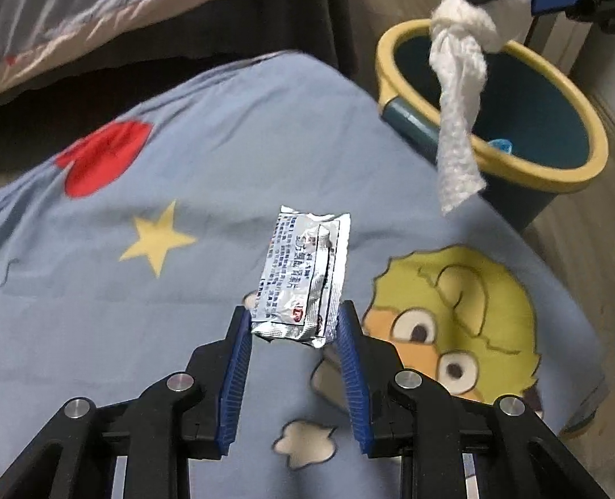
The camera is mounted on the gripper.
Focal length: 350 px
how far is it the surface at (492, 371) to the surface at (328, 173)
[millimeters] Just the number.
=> 171
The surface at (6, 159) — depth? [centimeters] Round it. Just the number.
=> 55
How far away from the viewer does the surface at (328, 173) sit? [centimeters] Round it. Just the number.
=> 24
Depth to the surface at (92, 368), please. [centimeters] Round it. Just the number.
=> 17
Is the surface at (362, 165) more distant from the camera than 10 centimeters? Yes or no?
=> Yes
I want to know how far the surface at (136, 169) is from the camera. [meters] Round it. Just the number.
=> 0.24
